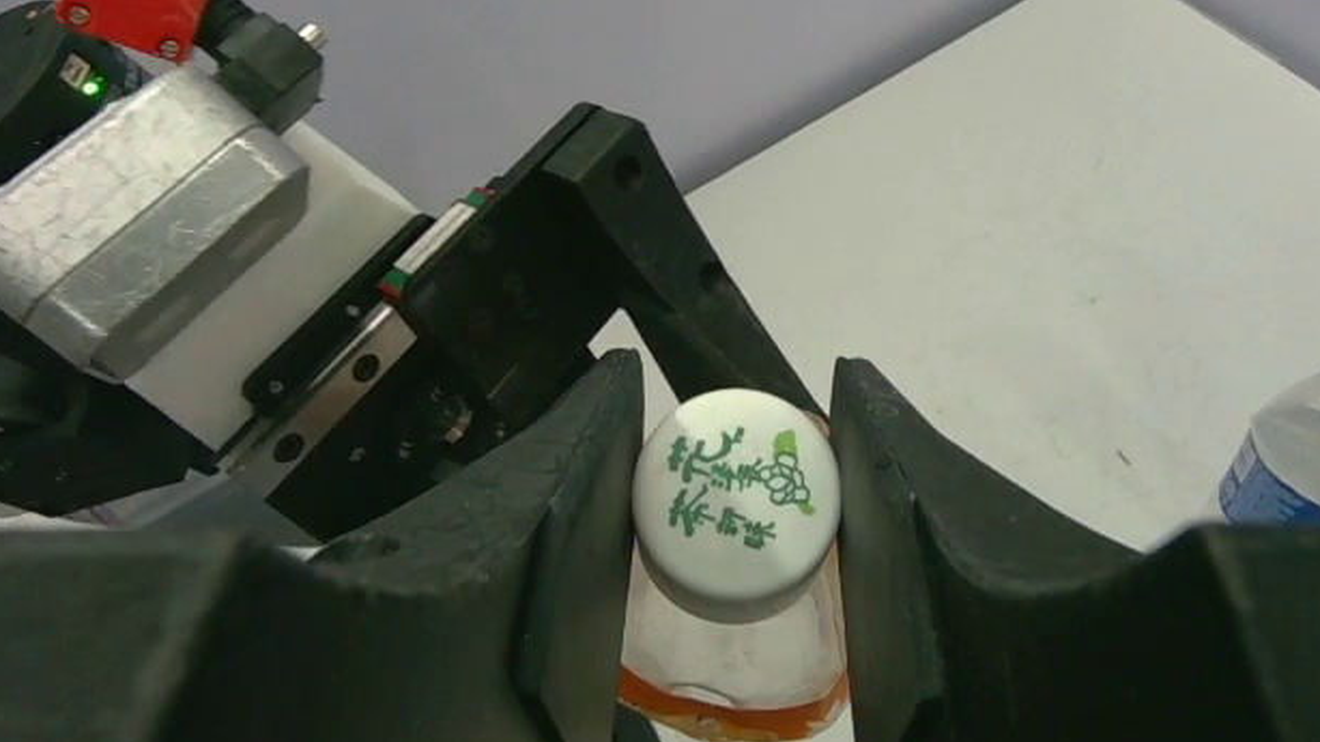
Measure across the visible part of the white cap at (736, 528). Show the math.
Real size: about 3.0 cm
Edges: (736, 390), (736, 622)
Apparent size = 622 - 390 = 232 px
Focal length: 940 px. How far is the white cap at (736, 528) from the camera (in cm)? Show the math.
Depth = focal length * real size / apparent size = 940 * 3.0 / 232 = 12.2 cm
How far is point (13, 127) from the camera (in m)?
0.179
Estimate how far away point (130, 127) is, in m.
0.139
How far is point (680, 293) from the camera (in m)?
0.206
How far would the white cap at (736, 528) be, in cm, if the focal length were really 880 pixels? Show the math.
Depth = focal length * real size / apparent size = 880 * 3.0 / 232 = 11.4 cm
